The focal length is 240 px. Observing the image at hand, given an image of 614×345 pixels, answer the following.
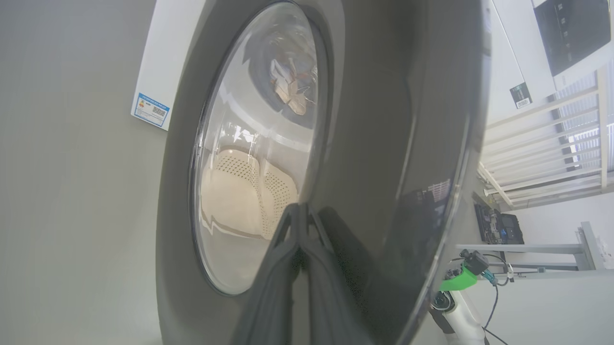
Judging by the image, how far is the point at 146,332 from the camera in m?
0.468

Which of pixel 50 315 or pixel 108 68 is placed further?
pixel 108 68

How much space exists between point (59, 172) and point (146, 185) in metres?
0.168

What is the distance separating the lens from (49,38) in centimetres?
52.9

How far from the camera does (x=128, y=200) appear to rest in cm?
54.0

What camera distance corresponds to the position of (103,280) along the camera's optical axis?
46.0 cm

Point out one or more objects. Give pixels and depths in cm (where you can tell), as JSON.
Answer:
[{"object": "white railing", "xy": [541, 144]}, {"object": "blue label sticker", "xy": [151, 109], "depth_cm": 54.8}]

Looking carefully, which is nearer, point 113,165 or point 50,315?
point 50,315

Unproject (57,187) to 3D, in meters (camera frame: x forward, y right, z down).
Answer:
(0.470, -0.524, 0.044)

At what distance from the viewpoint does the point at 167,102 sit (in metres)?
0.517

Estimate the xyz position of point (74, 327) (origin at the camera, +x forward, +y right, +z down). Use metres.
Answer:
(0.406, -0.431, 0.300)

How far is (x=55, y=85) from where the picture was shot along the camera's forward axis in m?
0.520

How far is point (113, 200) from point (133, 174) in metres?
0.075

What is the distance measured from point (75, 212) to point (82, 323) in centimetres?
21.6

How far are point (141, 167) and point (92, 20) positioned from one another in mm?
422

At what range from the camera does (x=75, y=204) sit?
18.83 inches

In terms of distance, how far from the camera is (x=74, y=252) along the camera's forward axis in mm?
448
